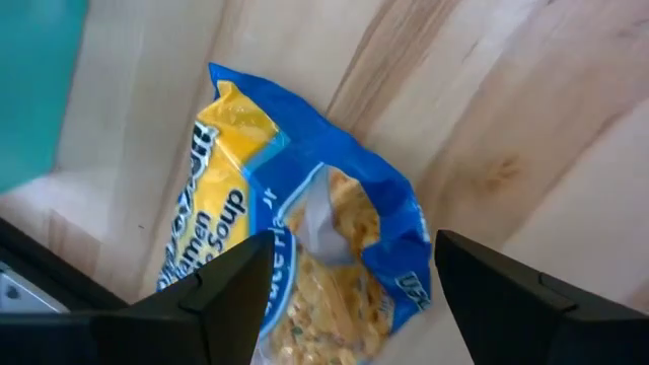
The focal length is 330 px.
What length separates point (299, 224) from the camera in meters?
0.11

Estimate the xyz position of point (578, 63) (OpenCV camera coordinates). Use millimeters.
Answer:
(79, -39, 102)

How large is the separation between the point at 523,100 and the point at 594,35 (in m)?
0.03

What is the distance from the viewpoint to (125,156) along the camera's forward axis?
166 mm

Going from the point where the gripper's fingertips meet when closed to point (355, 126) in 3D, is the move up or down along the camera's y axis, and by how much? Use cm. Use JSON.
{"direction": "up", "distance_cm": 4.2}

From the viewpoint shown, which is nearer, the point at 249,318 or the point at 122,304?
the point at 249,318

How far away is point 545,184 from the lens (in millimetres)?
116

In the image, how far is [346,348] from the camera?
4.58 inches

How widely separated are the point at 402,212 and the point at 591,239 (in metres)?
0.07

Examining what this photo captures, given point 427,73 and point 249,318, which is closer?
point 249,318

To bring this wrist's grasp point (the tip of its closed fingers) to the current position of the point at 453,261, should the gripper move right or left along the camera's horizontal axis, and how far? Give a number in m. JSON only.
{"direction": "right", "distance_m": 0.026}

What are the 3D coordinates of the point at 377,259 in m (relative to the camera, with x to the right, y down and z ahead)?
(0.016, 0.023, 0.105)

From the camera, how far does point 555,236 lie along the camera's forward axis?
0.12 meters

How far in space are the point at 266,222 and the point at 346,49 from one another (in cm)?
6.9

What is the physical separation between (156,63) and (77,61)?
0.05 metres

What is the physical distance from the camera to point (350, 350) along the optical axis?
0.12 m

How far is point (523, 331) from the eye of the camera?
0.216 feet

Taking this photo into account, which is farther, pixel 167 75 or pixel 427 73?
pixel 167 75

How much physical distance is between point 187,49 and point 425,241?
0.12 meters

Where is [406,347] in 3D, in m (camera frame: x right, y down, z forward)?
(0.037, 0.077, 0.155)

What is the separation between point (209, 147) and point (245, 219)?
0.096 feet

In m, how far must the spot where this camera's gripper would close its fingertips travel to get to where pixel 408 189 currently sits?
0.03

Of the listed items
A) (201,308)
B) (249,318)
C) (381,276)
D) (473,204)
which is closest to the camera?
(201,308)

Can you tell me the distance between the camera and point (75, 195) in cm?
18.6

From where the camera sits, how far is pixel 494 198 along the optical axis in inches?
4.81

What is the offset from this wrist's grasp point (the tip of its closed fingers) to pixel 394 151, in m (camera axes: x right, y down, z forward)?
(0.016, -0.032, 0.018)

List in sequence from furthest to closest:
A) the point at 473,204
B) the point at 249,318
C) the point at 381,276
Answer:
the point at 473,204, the point at 381,276, the point at 249,318
